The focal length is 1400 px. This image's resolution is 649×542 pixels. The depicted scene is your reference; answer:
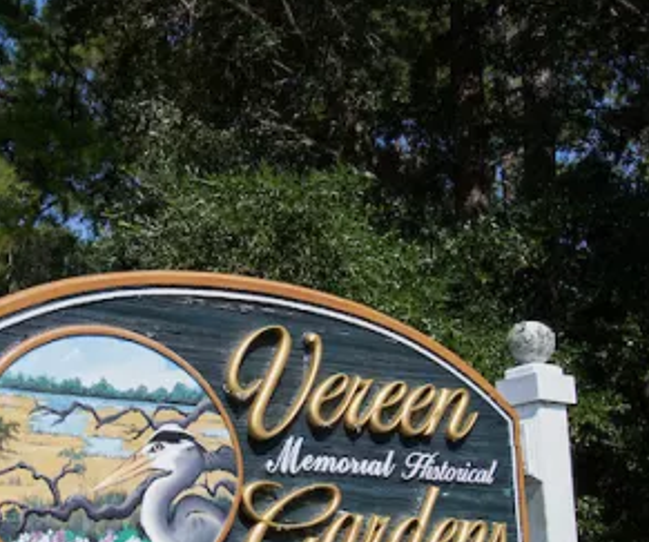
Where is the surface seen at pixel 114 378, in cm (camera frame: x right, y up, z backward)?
(-68, -35, -452)

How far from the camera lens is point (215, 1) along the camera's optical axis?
14016mm

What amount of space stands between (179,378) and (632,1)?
10.5m

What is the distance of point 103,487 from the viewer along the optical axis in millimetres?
4349

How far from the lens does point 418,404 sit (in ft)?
17.9

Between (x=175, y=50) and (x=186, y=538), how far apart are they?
10348 mm

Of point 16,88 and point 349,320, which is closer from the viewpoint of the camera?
point 349,320

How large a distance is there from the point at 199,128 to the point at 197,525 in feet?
29.8

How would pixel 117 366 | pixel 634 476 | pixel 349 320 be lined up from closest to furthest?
pixel 117 366 < pixel 349 320 < pixel 634 476

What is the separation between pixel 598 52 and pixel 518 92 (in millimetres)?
1084

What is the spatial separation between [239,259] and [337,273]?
79cm

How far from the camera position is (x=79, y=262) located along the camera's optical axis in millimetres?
12830

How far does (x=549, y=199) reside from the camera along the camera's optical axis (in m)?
12.8

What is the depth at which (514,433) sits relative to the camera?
5.75 metres

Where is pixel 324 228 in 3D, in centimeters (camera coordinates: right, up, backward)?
(0, 32, -1088)

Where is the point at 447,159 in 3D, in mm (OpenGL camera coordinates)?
(1279, 1167, -15041)

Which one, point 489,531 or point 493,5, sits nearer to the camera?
point 489,531

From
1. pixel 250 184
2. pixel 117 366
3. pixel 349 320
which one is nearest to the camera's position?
pixel 117 366

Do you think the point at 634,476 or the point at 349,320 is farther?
the point at 634,476

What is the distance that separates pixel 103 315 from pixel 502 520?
76.4 inches

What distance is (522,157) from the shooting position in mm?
14276

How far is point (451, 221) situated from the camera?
13577 millimetres

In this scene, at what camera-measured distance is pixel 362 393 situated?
17.2 feet
